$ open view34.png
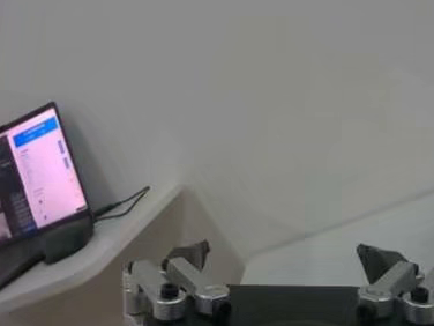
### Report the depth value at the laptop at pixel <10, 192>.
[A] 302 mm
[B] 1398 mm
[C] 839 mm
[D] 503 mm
C

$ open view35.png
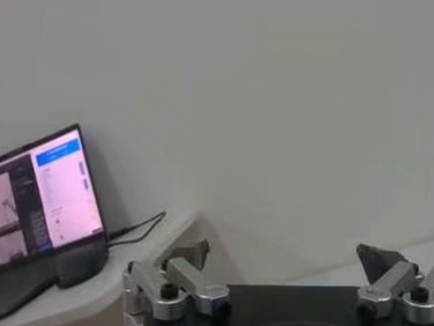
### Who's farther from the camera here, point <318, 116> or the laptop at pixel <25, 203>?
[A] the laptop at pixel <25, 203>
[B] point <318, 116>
A

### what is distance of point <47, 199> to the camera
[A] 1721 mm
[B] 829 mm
B

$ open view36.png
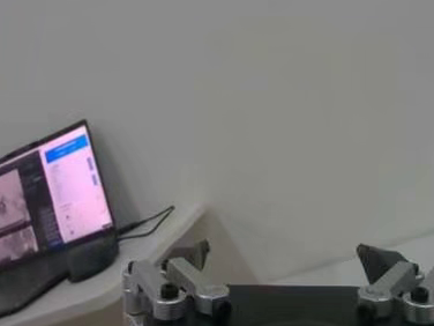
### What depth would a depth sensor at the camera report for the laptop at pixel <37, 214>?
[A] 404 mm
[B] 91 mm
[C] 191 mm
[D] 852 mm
D

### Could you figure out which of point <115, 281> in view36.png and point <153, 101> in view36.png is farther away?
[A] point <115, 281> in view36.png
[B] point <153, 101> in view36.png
B

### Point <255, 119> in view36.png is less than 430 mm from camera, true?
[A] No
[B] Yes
A

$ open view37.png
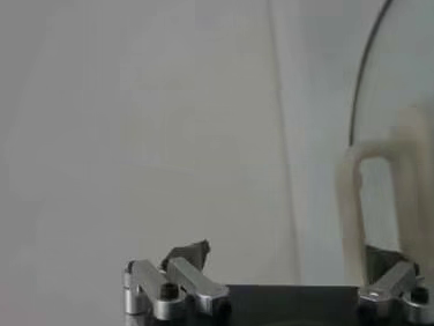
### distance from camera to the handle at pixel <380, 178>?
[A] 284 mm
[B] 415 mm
A

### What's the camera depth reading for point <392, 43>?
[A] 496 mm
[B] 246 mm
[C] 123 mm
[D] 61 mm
B

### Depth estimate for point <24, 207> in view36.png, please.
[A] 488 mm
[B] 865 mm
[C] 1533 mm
B

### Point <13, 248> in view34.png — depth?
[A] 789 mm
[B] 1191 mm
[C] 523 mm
A

